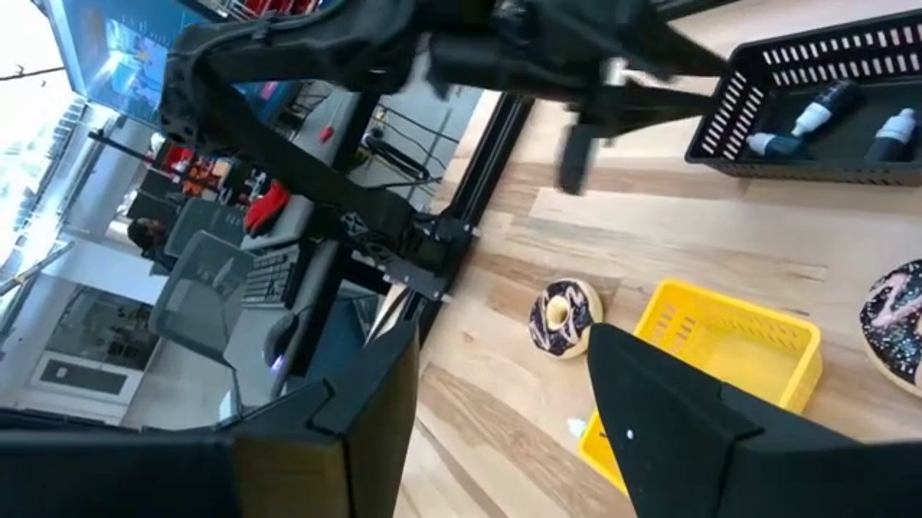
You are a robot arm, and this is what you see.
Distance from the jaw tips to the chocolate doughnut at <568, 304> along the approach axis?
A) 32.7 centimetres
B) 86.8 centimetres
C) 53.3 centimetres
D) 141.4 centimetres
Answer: A) 32.7 centimetres
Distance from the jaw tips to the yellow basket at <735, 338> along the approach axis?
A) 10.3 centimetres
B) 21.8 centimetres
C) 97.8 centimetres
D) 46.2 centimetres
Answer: B) 21.8 centimetres
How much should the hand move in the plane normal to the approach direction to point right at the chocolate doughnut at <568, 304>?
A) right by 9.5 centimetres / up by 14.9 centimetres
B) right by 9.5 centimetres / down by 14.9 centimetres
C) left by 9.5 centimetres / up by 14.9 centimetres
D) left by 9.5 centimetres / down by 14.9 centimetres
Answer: B) right by 9.5 centimetres / down by 14.9 centimetres
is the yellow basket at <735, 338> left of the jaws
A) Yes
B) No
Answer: B) No
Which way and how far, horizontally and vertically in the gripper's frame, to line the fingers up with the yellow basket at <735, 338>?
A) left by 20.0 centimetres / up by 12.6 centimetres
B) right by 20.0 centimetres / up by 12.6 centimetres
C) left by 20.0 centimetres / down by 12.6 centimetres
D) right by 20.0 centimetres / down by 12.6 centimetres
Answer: D) right by 20.0 centimetres / down by 12.6 centimetres
